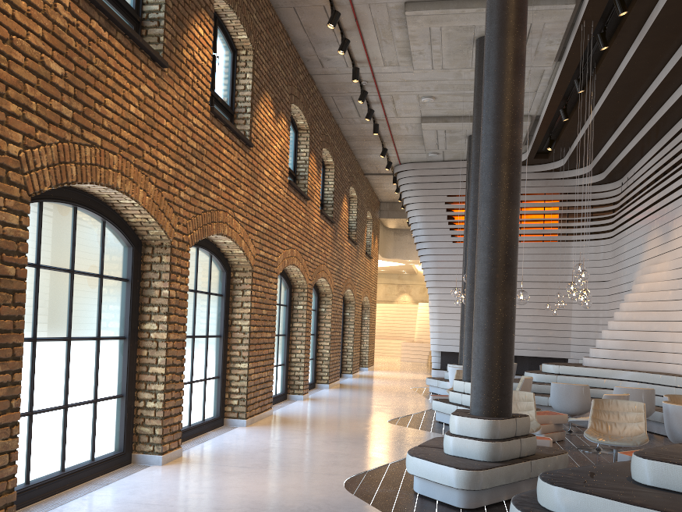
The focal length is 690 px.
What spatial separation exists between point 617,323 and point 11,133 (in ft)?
37.8

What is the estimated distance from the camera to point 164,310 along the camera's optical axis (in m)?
6.80

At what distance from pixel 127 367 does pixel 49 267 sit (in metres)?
1.61

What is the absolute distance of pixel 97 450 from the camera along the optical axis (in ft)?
20.1

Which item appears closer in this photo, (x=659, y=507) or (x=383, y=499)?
(x=659, y=507)

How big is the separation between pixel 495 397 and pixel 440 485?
93cm

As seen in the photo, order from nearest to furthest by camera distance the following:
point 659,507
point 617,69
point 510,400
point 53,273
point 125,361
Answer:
point 659,507, point 53,273, point 510,400, point 125,361, point 617,69

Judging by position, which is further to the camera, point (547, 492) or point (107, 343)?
point (107, 343)

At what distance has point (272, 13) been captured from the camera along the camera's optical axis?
10521 mm

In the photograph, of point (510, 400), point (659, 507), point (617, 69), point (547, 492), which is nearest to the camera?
point (659, 507)

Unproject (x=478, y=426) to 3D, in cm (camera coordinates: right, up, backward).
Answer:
(119, -148, -590)

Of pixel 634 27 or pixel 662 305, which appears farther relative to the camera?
pixel 662 305

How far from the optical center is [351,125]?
1629 centimetres

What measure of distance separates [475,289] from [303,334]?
734 centimetres

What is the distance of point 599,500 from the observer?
12.7ft

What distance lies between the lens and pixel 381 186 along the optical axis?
2293 centimetres

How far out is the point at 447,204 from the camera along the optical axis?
63.7ft

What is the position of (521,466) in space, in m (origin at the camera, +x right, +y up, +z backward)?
(1.57, -1.83, -5.89)

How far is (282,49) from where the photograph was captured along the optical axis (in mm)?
11130

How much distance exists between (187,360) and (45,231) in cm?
330

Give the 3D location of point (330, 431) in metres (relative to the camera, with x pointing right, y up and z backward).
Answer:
(-0.15, -2.43, -9.39)

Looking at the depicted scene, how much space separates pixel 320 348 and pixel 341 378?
139 inches

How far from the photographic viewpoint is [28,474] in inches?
200
